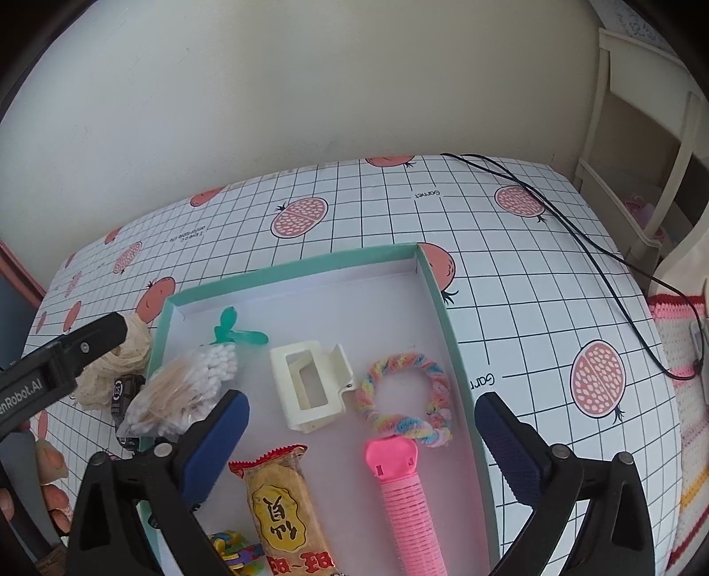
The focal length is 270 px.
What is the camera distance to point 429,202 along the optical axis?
0.884 ft

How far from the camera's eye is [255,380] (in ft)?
0.601

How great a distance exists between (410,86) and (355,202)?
21.7 cm

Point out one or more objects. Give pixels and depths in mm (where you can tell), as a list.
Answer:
- rainbow scrunchie [406, 398]: 164 mm
- black cable [576, 231]
- teal-rimmed white box [432, 283]: 180 mm
- cream hair clip [309, 380]: 156 mm
- snack packet [283, 505]: 114 mm
- pink roller [403, 492]: 113 mm

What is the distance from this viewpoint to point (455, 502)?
125 millimetres

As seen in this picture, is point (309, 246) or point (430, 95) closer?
point (309, 246)

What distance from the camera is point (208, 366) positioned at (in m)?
0.155

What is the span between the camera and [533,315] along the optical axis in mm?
185

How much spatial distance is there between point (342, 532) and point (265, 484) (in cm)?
5.6

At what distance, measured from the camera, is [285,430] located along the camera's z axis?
162 millimetres

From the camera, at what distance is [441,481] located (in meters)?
0.133

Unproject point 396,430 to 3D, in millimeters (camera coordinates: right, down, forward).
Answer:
(18, 57, 122)

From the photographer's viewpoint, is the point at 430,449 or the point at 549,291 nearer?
the point at 430,449

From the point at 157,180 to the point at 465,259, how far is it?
0.564 m

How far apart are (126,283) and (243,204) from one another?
211mm

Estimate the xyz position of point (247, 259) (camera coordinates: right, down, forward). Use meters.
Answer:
(-0.114, -0.054, 0.258)

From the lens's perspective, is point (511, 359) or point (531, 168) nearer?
point (511, 359)

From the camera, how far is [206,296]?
0.697 ft
